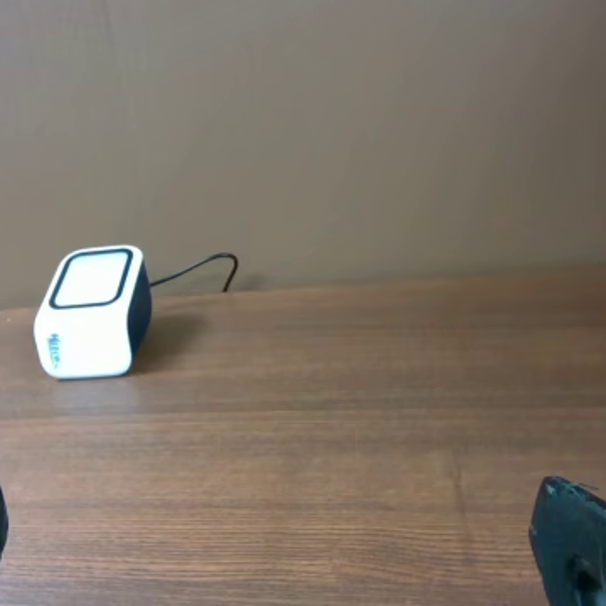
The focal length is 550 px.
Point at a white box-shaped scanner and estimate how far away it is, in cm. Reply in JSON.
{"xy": [93, 320], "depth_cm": 48.7}
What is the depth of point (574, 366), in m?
0.433
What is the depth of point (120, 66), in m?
0.569
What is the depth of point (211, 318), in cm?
58.9
